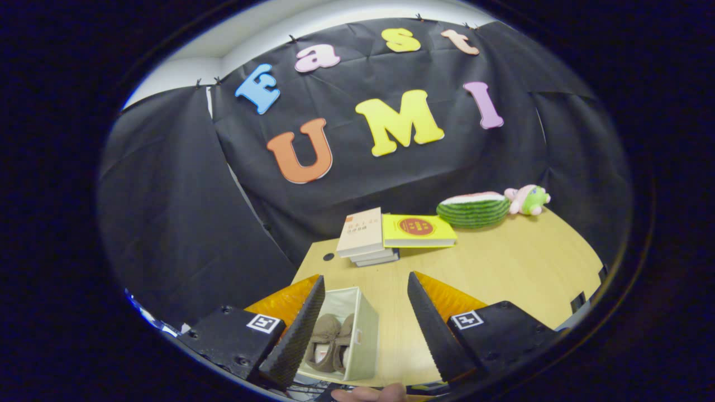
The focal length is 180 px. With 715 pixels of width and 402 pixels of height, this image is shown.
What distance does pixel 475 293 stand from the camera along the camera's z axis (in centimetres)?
38.4

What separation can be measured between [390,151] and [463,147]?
378 mm

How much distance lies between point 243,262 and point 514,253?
124.6 cm

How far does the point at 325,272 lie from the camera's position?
0.69 meters

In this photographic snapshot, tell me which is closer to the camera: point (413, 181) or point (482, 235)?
point (482, 235)

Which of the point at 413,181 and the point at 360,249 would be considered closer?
the point at 360,249

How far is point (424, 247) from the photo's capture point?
602 millimetres

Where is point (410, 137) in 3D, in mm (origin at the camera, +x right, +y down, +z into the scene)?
(218, -387, 790)

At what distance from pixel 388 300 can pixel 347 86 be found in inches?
40.94

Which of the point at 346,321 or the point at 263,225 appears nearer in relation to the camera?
the point at 346,321

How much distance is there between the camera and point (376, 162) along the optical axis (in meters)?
0.85

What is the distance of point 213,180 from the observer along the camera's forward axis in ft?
2.46

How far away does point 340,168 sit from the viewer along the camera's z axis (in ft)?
2.87

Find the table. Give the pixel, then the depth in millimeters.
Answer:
(503, 267), 417 millimeters

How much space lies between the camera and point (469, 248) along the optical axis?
56.7 centimetres

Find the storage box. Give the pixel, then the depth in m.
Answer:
[366, 341], 0.283 m

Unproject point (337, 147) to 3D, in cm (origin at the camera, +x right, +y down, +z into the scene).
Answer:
(-13.1, -33.6, 83.8)

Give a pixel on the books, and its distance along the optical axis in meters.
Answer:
(391,237), 0.601 meters

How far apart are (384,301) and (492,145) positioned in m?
0.98

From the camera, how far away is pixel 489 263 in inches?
18.17
